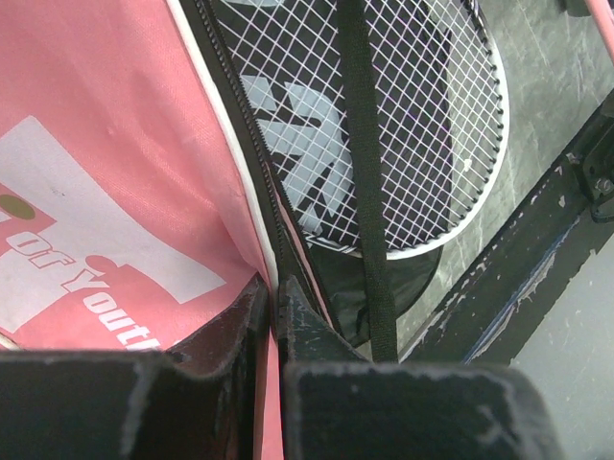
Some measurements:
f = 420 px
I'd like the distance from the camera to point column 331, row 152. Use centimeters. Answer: 26.5 cm.
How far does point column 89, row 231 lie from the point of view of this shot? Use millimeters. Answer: 190 mm.
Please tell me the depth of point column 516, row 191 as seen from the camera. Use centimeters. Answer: 36.5 cm.
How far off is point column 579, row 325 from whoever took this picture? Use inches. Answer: 17.7 in.
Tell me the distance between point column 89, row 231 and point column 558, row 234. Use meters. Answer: 0.403 m.
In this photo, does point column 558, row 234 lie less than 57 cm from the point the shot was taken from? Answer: Yes.
